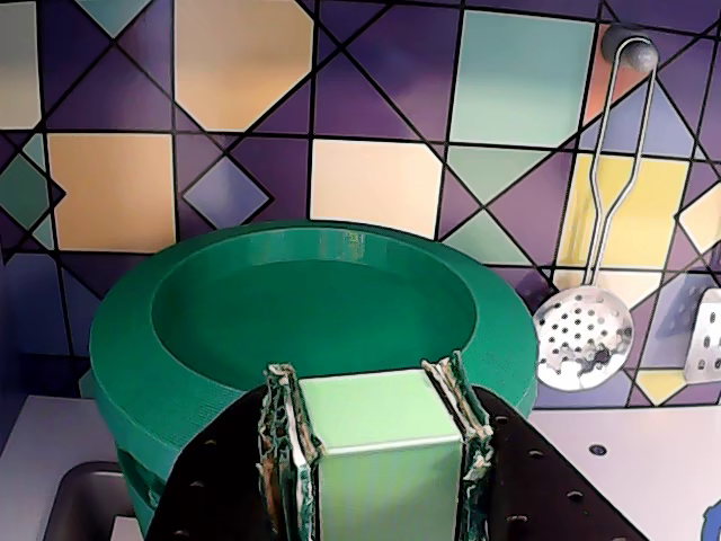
- how far away is the spot at 593,269 from the camera in this shot
Report lengths in centimetres. Just the number.
= 38.9
- how far away is the spot at 579,61 from the camera in this shot
Report lengths in centimetres. Just the number.
= 34.3
- how far away is the spot at 481,244 from the camera in this shot
Report lengths in centimetres. Just the number.
= 37.8
- how far away is the spot at 678,333 from the camera in this shot
Report lengths in centimetres. Just the number.
= 41.2
- how far away is the spot at 72,237 from the camera in this shot
Report lengths in centimetres. Just the number.
= 35.8
